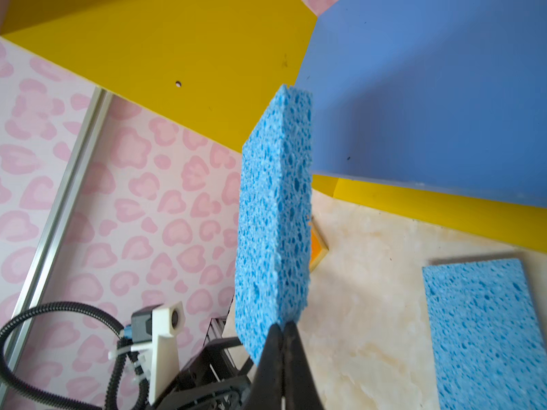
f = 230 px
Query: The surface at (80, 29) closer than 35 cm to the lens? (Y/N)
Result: Y
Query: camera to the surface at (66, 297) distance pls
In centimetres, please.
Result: 51.4 cm
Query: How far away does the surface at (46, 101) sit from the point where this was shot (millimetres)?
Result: 466 mm
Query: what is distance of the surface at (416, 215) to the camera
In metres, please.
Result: 0.254 m
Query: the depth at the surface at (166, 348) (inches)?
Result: 10.1 in
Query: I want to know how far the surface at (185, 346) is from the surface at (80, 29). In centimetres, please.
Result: 67.7 cm
